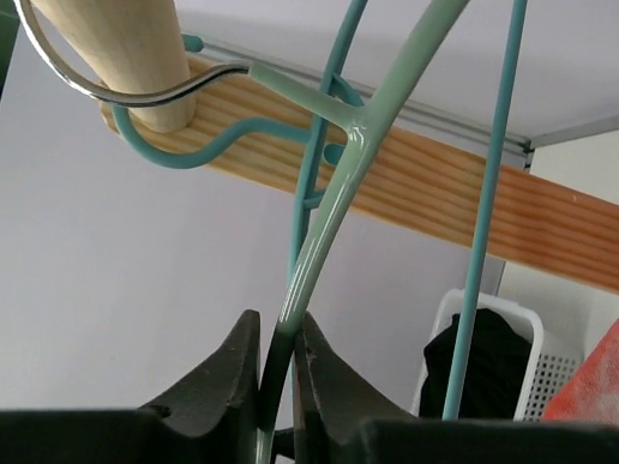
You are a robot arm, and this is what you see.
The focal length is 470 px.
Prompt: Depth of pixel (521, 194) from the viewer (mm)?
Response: ~250 mm

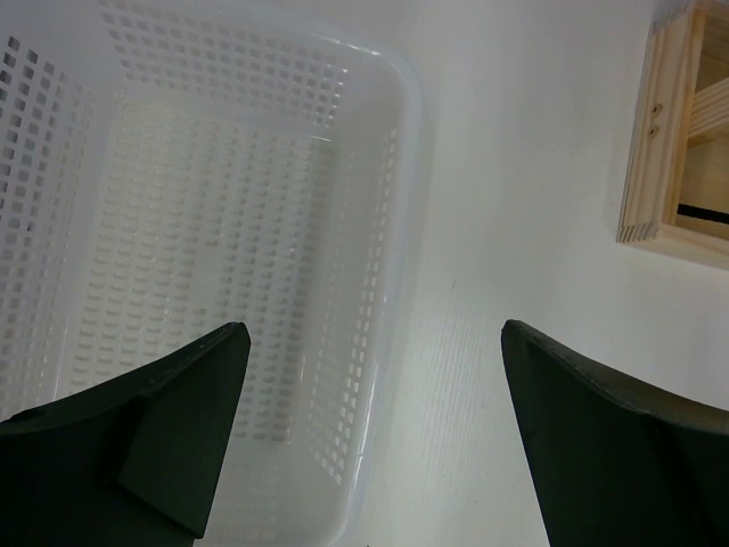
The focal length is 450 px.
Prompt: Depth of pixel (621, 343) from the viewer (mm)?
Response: ~448 mm

